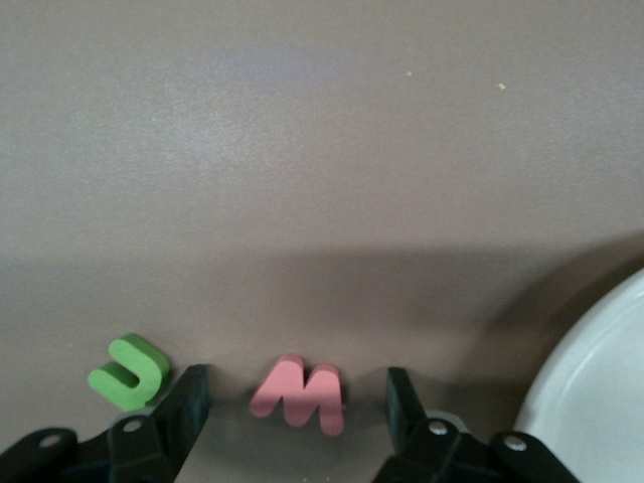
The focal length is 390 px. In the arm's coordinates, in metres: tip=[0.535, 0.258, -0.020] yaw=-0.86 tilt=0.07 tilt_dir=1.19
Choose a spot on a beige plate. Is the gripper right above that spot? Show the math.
Beige plate: pixel (594, 404)
Where the gripper would land: (298, 384)
Error right in the image ≈ 0.110 m
Error up in the image ≈ 0.000 m
Image right, in the arm's axes = (cos(yaw), sin(yaw)) = (cos(-0.86), sin(-0.86)) = (0.652, -0.758)
Image up, in the arm's axes = (-sin(yaw), cos(yaw)) = (0.758, 0.652)
Move = error right × image right + error up × image up = 0.110 × (0.652, -0.758) + 0.000 × (0.758, 0.652) = (0.072, -0.083) m
Goal = tip + move = (0.535, 0.258) + (0.072, -0.083) = (0.607, 0.175) m
Distance to move = √(0.072² + (-0.083)²) = 0.110 m
Lined up (within 0.02 m)? 0.110 ≥ 0.02, so no
